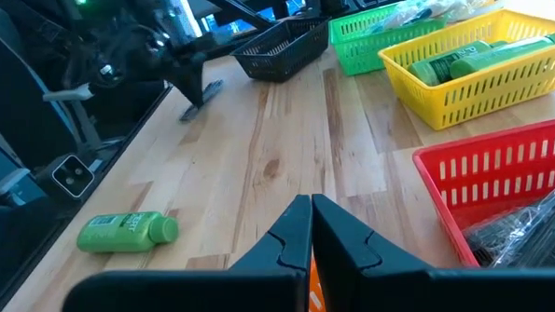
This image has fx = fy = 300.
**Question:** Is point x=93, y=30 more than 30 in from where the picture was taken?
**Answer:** no

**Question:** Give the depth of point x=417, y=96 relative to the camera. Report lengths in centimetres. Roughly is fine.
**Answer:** 30 cm

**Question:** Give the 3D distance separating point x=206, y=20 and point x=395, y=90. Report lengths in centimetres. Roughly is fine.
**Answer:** 75 cm

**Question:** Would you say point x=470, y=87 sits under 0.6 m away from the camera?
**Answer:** yes

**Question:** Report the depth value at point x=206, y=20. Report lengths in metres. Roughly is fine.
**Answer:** 0.93 m

